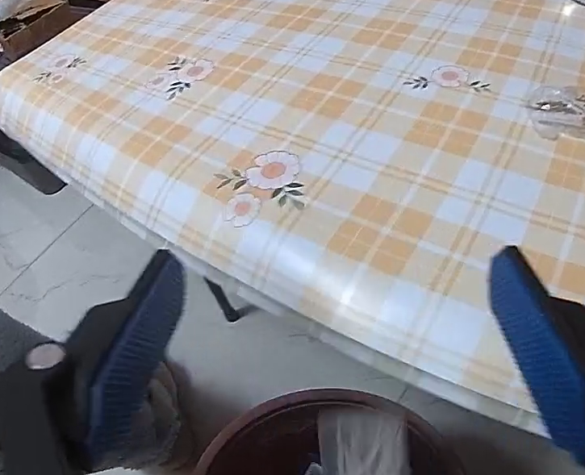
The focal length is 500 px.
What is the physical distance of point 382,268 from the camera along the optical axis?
11.18 inches

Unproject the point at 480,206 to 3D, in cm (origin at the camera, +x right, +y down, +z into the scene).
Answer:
(11.6, -1.7, 29.4)

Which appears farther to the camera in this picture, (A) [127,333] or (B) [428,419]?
(B) [428,419]

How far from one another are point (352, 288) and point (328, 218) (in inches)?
2.05

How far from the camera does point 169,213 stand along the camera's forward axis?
357mm

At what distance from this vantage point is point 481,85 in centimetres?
36.1

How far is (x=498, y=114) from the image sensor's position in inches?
13.31

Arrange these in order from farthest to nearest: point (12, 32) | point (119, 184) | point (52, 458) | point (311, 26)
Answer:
1. point (12, 32)
2. point (311, 26)
3. point (119, 184)
4. point (52, 458)

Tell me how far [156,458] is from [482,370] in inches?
21.18

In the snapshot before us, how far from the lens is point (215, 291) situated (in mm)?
793

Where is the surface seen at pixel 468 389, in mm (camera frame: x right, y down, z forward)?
(90, 85, 246)

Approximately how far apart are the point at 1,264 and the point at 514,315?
1208mm

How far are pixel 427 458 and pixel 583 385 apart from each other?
45.3cm

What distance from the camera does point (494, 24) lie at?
1.347 feet

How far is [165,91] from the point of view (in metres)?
0.443

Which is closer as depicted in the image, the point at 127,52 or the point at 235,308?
the point at 127,52

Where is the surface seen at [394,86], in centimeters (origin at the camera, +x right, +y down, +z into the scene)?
(8.2, -12.0, 38.1)

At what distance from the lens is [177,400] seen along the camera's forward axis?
73.5cm

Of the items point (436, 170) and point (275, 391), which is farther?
point (275, 391)

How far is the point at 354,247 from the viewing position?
0.297 metres

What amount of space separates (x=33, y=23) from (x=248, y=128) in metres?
0.908

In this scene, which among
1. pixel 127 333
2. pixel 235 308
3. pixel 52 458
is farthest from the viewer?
pixel 235 308

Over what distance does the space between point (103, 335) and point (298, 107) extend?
12.94 inches
